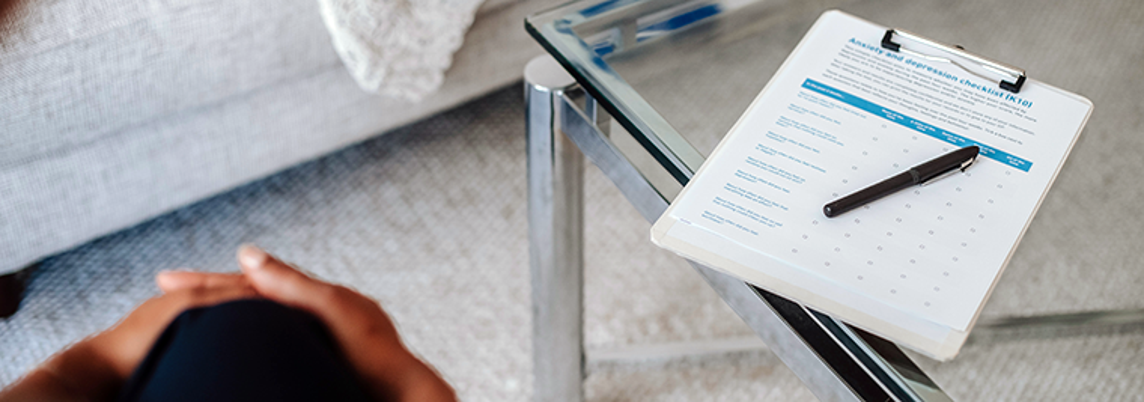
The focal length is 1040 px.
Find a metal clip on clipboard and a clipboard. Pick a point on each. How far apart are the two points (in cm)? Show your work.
Metal clip on clipboard: at (962, 53), depth ≈ 90.5 cm
Clipboard: at (863, 143), depth ≈ 82.9 cm
Difference in the image plane ≈ 13.6 cm
Depth difference = 90.5 − 82.9 = 7.6 cm
Distance = √(difference in the image plane² + depth difference²) = √(13.6² + 7.6²) = 15.6 cm
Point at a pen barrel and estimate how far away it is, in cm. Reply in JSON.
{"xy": [870, 193], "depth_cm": 78.0}
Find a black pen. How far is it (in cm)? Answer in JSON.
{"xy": [905, 179], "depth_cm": 78.9}
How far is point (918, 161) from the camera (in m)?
0.809
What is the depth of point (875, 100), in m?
0.861
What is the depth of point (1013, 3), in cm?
117.4
